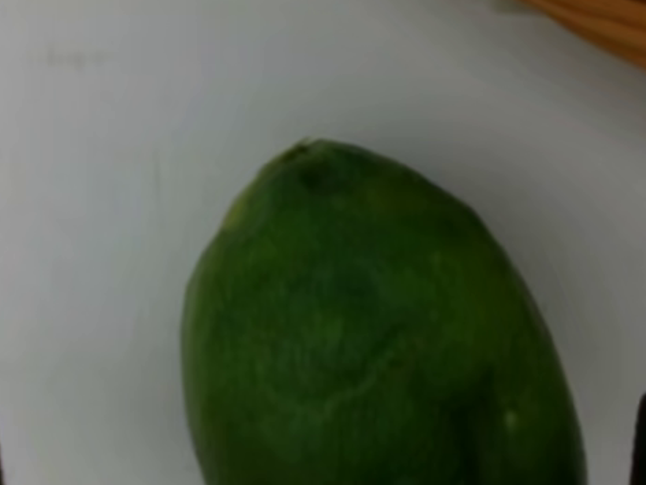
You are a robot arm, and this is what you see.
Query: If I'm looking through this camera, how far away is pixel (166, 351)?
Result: 18.4 centimeters
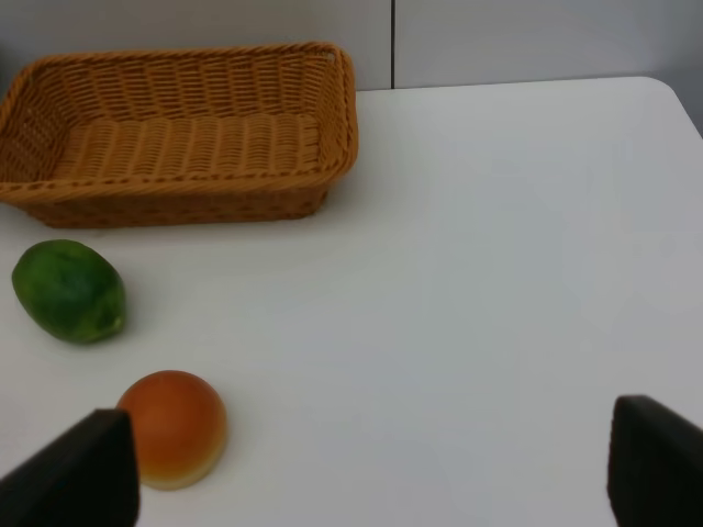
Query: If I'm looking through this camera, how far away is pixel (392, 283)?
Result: 50.6 centimeters
